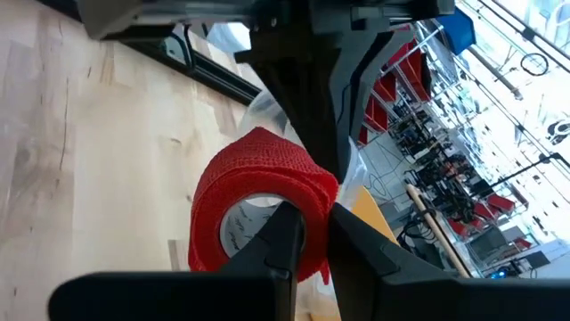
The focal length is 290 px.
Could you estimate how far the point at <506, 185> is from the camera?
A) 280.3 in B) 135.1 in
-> B) 135.1 in
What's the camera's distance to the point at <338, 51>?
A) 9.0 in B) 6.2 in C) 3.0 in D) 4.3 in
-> D) 4.3 in
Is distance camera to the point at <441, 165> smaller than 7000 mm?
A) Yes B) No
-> A) Yes
